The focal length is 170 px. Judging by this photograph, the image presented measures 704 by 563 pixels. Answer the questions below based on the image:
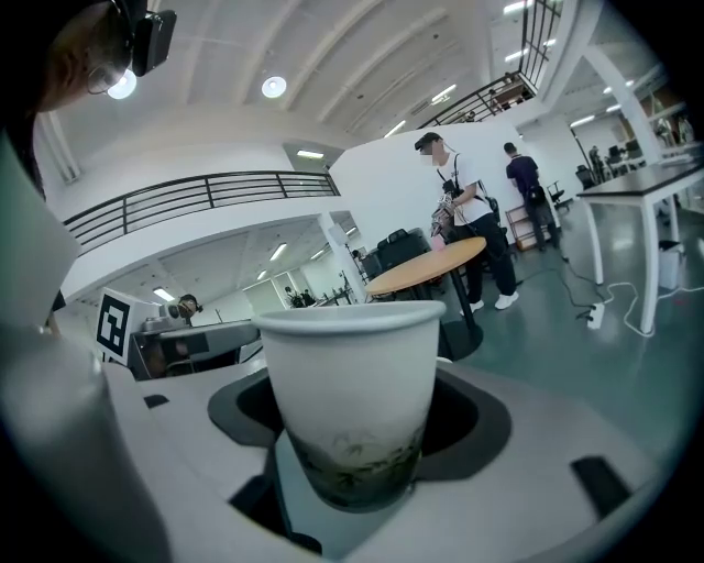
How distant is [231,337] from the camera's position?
151mm

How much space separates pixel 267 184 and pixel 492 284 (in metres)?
4.19

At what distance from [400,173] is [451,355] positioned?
316.6cm

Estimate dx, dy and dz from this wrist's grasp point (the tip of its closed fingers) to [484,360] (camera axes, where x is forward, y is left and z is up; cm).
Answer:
(75.5, -87.4, -46.8)

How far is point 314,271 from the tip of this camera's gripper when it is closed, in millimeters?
7360

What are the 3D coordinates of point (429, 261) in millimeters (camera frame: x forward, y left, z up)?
(1076, -528, 137)

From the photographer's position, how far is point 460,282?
117.4 cm

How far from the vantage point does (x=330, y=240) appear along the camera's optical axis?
3490mm

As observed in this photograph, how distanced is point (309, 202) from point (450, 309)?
3.20 metres

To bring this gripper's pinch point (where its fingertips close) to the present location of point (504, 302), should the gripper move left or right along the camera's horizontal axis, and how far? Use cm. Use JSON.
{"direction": "right", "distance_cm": 138.0}

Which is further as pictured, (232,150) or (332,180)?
(332,180)

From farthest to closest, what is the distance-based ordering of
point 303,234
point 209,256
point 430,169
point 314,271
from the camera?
point 314,271
point 303,234
point 209,256
point 430,169

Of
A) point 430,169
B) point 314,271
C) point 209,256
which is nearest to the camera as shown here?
point 430,169

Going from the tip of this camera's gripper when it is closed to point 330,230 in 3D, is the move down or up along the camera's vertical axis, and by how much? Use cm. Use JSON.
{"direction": "up", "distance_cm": 95.1}

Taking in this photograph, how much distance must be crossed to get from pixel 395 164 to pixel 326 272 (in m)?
5.28

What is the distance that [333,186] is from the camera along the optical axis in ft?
13.32

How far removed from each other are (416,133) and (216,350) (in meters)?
3.78

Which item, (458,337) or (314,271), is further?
(314,271)

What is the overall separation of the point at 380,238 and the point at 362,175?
1.48 metres

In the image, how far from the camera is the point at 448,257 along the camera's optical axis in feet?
2.92

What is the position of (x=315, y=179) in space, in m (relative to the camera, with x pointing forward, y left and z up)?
(3.691, 0.927, 2.511)

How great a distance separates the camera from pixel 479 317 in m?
1.29

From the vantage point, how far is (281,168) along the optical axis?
331.0 centimetres

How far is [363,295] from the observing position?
139.38 inches

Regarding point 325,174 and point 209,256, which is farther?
point 325,174

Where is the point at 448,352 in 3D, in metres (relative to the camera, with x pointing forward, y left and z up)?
(1.051, -0.691, -0.517)

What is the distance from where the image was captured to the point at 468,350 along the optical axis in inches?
40.25
